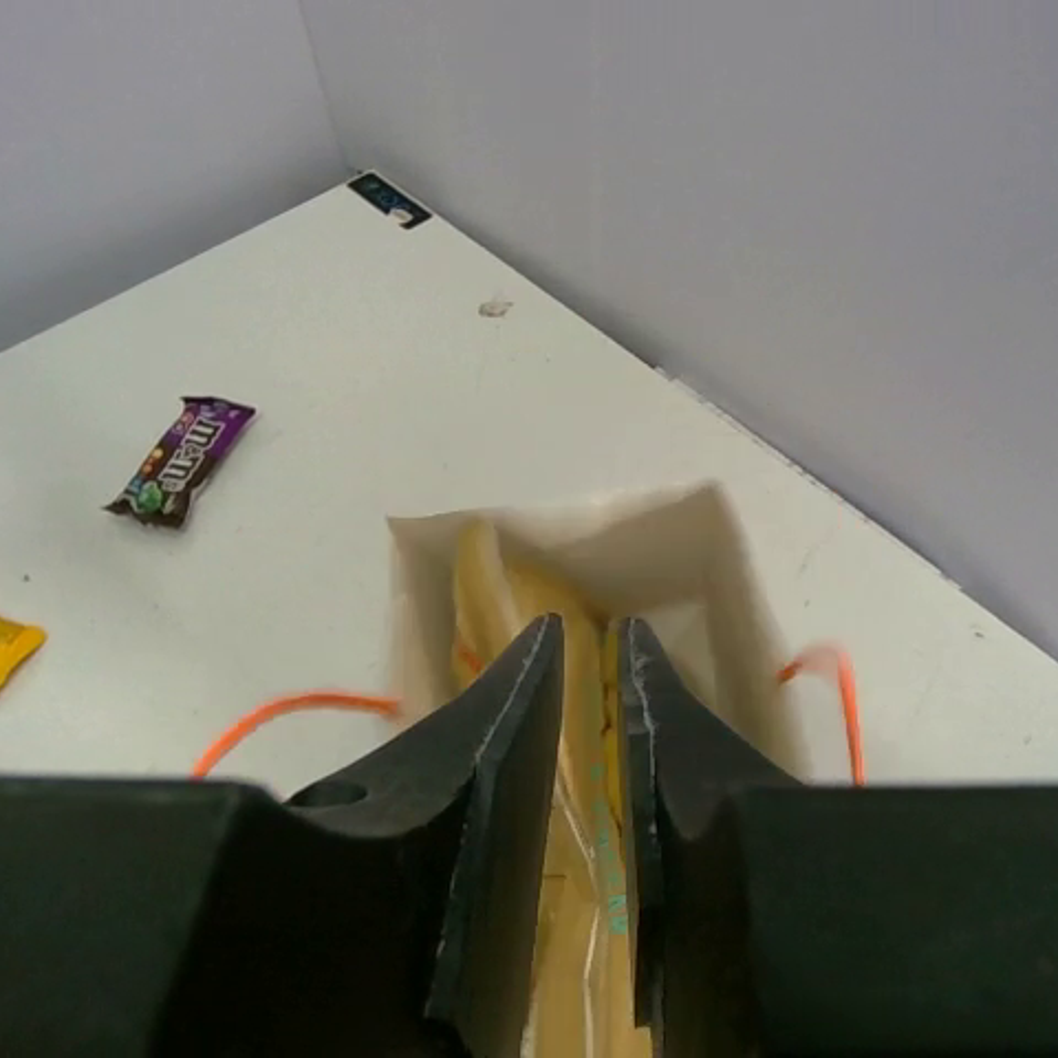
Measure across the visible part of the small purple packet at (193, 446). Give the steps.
True span: about 11.9 cm
Opposite edges: (140, 521), (225, 402)
Span in the image = sqrt((225 - 140)^2 + (521 - 402)^2) = 146 px
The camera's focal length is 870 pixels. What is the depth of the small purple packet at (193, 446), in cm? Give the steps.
Distance from the camera = focal length * true span / span in the image = 870 * 11.9 / 146 = 70.9 cm
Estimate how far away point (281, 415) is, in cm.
73.1
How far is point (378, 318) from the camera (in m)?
0.800
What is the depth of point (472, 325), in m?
0.797
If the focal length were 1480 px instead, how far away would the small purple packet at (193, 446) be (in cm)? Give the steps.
Distance from the camera = focal length * true span / span in the image = 1480 * 11.9 / 146 = 120.6 cm
